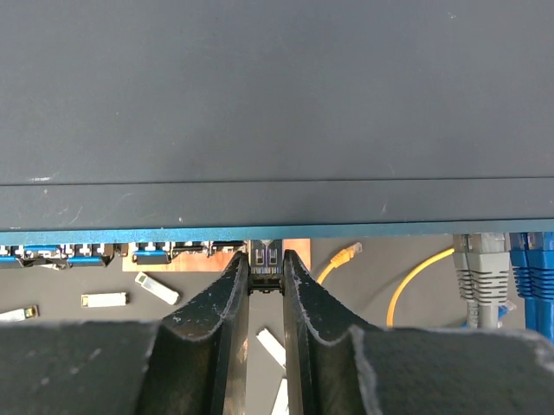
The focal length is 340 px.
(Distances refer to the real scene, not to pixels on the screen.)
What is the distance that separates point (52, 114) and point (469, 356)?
137mm

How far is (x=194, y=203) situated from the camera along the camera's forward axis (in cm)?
11.9

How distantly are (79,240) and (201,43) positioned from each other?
82 millimetres

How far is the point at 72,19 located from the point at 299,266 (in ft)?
0.39

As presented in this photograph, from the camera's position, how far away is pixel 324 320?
76mm

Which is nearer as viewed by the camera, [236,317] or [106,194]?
[236,317]

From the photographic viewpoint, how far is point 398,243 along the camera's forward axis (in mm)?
420

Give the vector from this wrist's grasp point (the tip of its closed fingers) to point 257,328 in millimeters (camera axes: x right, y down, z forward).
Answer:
(-19, 120, 253)

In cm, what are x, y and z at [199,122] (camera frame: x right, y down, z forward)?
(-2.8, -3.1, 12.1)

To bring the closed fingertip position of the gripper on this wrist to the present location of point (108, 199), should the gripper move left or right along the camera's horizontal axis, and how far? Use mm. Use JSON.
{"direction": "left", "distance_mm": 54}

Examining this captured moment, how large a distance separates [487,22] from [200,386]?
0.520 ft

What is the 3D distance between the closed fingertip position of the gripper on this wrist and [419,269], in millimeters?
322

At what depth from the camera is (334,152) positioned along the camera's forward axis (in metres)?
0.12

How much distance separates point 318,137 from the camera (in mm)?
123

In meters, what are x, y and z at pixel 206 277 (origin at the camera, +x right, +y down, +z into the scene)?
(-0.084, 0.080, 0.407)

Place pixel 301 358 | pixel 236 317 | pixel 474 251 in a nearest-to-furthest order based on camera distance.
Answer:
pixel 301 358 < pixel 236 317 < pixel 474 251

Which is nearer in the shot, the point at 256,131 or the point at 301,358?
the point at 301,358

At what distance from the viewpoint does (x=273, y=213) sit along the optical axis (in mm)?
121

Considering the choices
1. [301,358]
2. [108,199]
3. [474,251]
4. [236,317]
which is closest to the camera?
[301,358]

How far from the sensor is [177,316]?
0.08 meters

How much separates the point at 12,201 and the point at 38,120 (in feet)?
0.10

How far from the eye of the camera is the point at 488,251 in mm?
137

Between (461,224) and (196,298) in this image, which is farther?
(461,224)

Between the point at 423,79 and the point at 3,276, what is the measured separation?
1.602 feet

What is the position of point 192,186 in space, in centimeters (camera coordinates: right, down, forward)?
(-3.0, -0.8, 11.9)

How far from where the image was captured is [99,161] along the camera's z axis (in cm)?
11.7

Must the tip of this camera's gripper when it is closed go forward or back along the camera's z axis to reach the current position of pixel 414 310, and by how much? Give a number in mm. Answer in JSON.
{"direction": "forward", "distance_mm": 260}
